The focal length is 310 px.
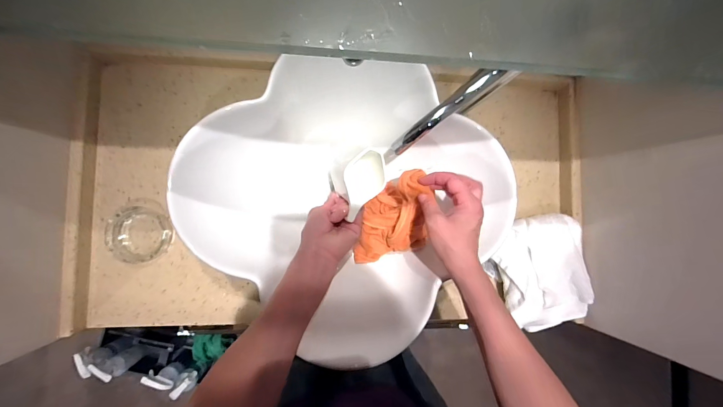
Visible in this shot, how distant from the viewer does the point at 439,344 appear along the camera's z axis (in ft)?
4.22

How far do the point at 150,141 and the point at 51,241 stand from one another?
0.23 meters

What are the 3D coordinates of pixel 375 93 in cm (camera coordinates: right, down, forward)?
(2.5, -19.1, 54.7)

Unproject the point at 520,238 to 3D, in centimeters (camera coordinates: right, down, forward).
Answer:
(31.6, 7.0, 62.6)

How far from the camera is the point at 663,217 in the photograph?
559 millimetres

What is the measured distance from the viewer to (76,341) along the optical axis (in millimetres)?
1166

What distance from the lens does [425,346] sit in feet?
4.29

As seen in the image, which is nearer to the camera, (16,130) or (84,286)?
(16,130)

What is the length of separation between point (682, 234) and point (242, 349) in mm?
713

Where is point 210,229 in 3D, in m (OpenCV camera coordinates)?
(-0.227, 0.039, 0.472)

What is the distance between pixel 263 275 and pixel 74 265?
0.38 meters

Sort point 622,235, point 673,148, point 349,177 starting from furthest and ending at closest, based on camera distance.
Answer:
point 622,235 → point 673,148 → point 349,177

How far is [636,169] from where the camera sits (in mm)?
589

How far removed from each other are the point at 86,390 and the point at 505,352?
1.46 m

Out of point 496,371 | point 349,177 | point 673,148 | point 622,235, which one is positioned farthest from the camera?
point 622,235

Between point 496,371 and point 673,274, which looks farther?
point 673,274

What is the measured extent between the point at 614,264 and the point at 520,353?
0.43m

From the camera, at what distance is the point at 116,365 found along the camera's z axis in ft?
3.46

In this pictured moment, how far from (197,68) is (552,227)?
782 mm

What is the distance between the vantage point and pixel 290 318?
38.5cm

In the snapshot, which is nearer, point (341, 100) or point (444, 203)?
point (444, 203)

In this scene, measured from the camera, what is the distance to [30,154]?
1.592 ft

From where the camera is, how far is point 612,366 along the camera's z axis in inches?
48.84
